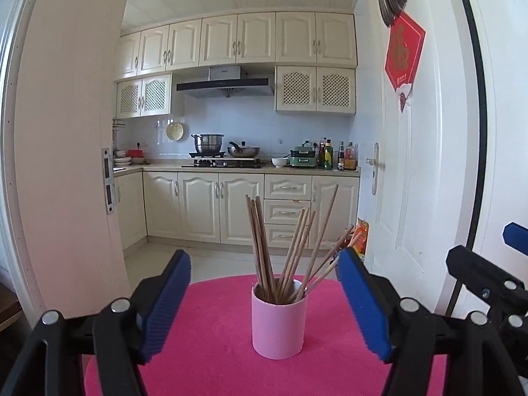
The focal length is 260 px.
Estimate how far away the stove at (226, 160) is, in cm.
260.0
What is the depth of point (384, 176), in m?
1.08
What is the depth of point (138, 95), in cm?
259.7
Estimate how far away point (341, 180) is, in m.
2.17
